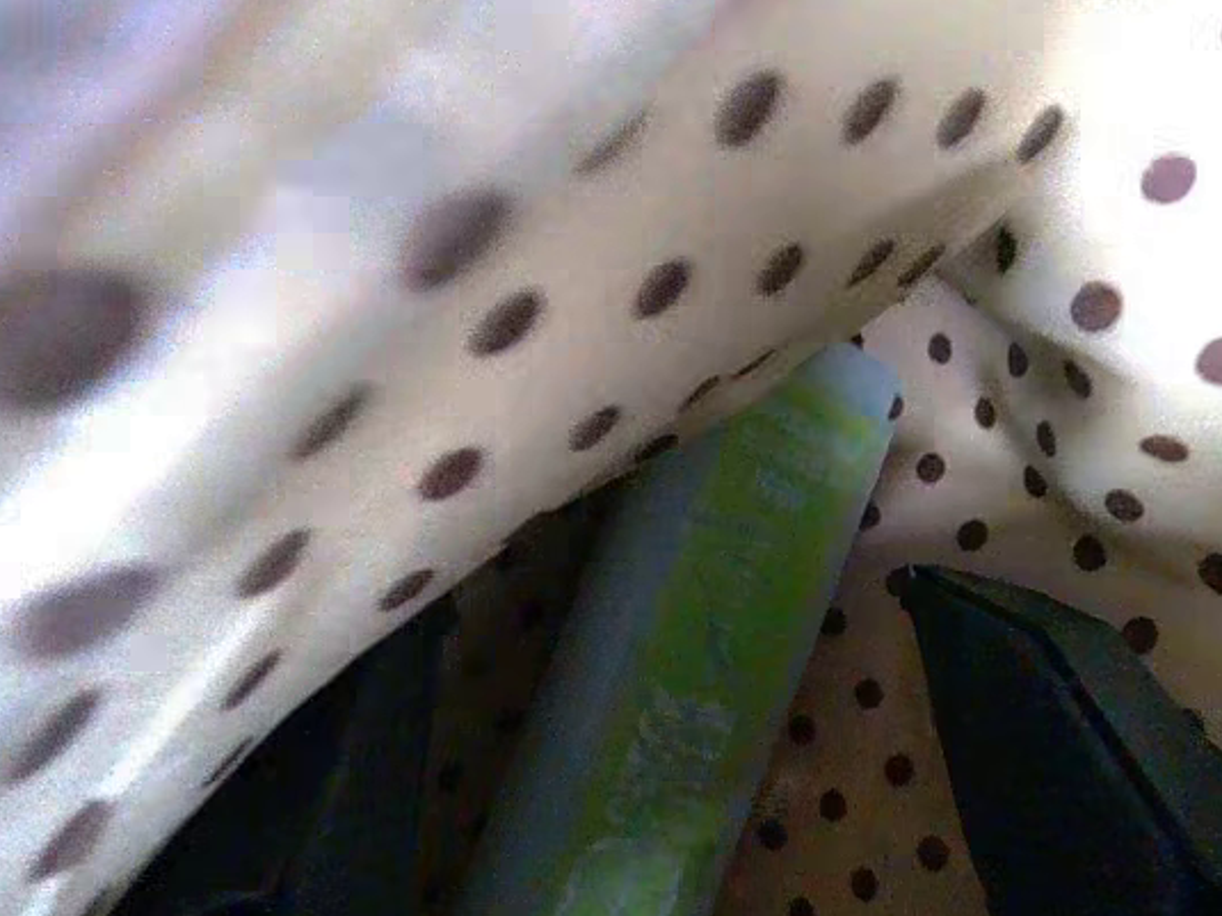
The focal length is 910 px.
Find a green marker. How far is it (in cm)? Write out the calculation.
Location: (688, 706)
Edge pixels: (549, 678), (767, 762)
Span in the image = √((767 − 549)² + (762 − 678)²) = 234 px
Actual span ≈ 2.4 cm
Distance from the camera = focal length × actual span / span in the image = 910 × 2.4 / 234 = 9.3 cm
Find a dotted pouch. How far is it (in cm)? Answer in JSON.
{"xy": [1099, 320], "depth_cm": 8.1}
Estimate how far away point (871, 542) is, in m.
0.106
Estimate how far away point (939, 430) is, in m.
0.106
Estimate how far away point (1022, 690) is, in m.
0.076
